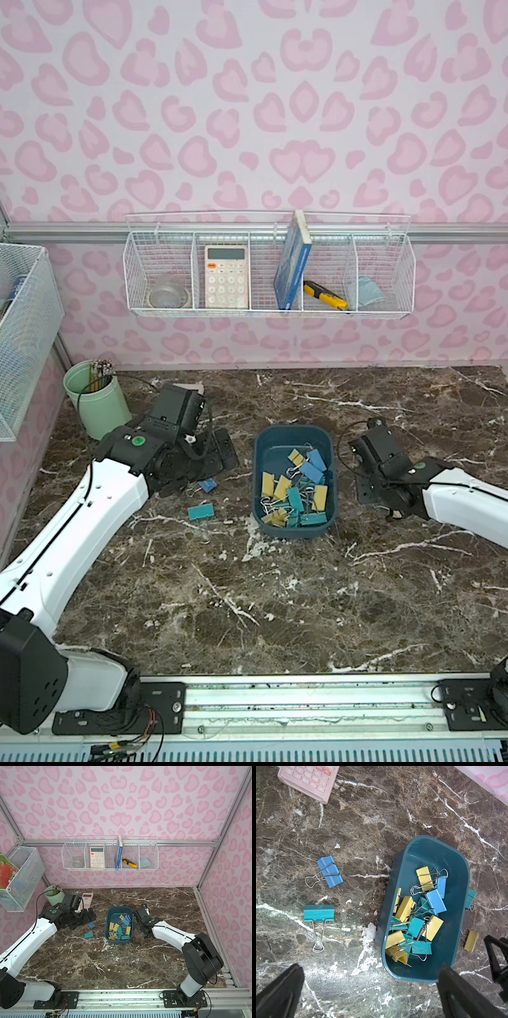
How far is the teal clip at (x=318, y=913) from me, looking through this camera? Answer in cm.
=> 24.6 centimeters or so.
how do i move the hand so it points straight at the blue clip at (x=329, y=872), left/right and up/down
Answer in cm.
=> Move 6.9 centimeters left and 0.5 centimeters up.
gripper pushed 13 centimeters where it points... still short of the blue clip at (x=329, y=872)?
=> yes
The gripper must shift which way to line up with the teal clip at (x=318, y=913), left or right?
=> For the teal clip at (x=318, y=913), it's left.
